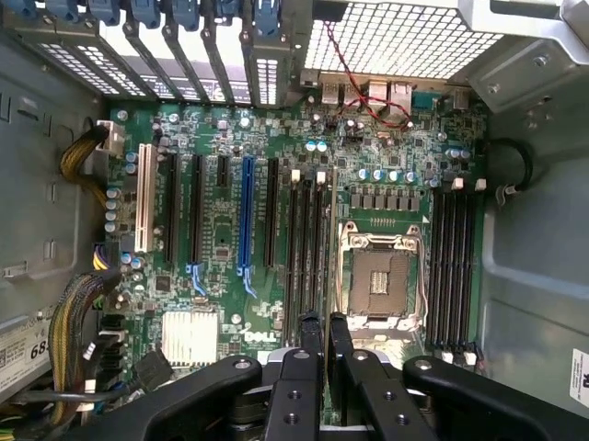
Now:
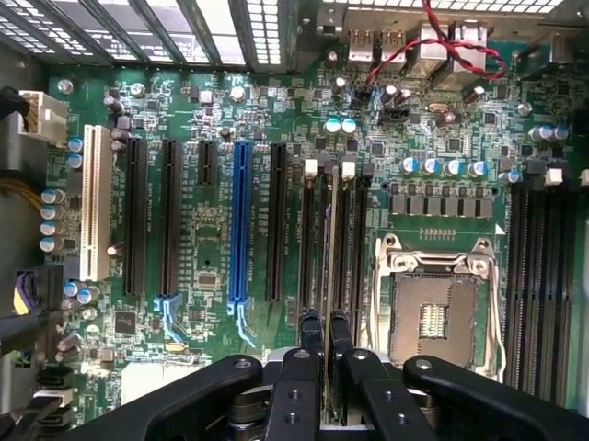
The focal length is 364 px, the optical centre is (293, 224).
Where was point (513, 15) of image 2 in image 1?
[427, 79]
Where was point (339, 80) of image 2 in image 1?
[315, 115]
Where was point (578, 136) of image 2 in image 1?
[478, 156]
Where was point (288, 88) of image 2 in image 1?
[280, 119]
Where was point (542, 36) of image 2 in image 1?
[449, 90]
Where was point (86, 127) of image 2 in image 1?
[141, 145]
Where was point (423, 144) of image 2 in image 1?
[373, 160]
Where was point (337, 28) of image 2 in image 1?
[314, 83]
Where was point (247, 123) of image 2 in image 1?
[251, 143]
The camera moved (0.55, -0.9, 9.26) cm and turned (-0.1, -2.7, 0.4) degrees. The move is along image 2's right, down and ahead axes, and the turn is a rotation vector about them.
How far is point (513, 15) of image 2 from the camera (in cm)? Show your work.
Same point in image 1: (427, 79)
Lens distortion: small
Without the rotation = (427, 79) rotated by (0.1, 2.7, -0.4) degrees = (446, 75)
Disparity in x = 446 − 513 = -67 px
Pixels from centre = 446 − 293 = 153 px
Depth = (focal length × move right − pixels from centre × move ahead) ÷ disparity = (364 × 0.55 − 153 × 9.26) ÷ (-67) = (200.2 − 1416.78) ÷ (-67) = -1216.58 ÷ (-67) = 18.2 cm
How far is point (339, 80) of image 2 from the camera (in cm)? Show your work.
Same point in image 1: (315, 115)
Lens distortion: small
Without the rotation = (315, 115) rotated by (0.1, 2.7, -0.4) degrees = (332, 114)
Disparity in y = 114 − 80 = 34 px
Pixels from centre = 114 − 224 = -110 px
Depth = (focal length × move down − pixels from centre × move ahead) ÷ disparity = (364 × (-0.9) − (-110) × 9.26) ÷ 34 = (-327.6 − (-1018.6)) ÷ 34 = 691 ÷ 34 = 20.3 cm
